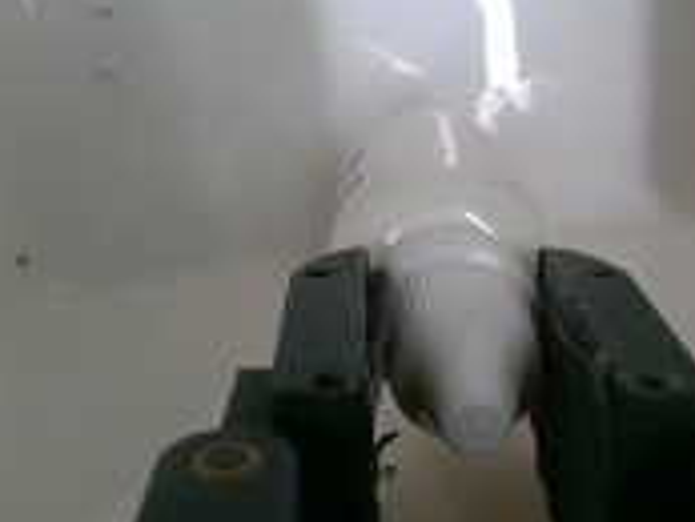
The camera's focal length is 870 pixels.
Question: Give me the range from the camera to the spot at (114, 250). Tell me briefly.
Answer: Approximately 17 centimeters.

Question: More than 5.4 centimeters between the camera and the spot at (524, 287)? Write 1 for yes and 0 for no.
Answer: 1

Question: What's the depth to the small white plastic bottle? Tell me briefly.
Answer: The small white plastic bottle sits about 11 centimeters away.

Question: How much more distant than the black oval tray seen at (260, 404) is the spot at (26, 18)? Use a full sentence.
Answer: The camera can't see the black oval tray from here.

